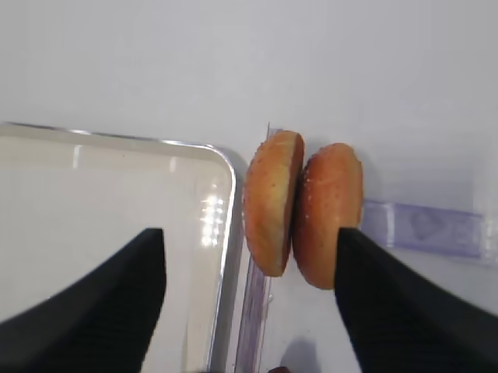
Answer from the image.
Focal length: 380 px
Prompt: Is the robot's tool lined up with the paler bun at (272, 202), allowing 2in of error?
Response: yes

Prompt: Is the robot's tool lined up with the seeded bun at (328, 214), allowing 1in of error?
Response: no

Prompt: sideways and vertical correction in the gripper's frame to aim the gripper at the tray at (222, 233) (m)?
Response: left 0.022m, then down 0.091m

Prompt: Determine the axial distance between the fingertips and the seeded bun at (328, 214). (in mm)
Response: 81mm

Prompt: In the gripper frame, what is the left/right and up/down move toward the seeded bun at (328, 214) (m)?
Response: right 0.043m, then down 0.029m

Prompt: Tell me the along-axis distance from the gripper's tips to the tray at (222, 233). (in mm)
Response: 166mm

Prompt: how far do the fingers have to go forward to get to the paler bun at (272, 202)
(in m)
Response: 0.073m

